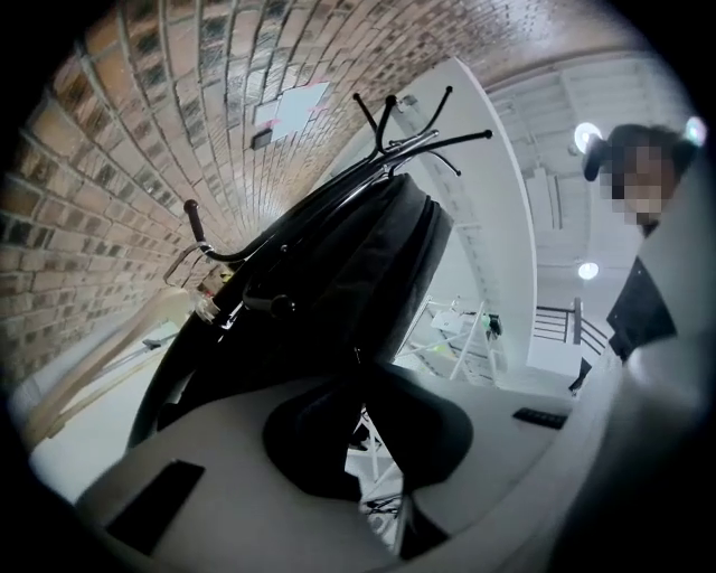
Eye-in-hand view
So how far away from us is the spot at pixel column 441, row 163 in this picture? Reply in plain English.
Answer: That's 52.6 inches.
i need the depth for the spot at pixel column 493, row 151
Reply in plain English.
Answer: 36.8 inches.
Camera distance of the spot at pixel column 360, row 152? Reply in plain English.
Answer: About 68.6 inches.
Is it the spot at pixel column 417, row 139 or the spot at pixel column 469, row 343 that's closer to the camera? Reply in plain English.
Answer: The spot at pixel column 417, row 139 sits closer.
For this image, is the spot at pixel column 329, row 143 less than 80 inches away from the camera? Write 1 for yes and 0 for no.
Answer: 1
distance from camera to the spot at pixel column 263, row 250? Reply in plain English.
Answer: Approximately 7.4 inches.
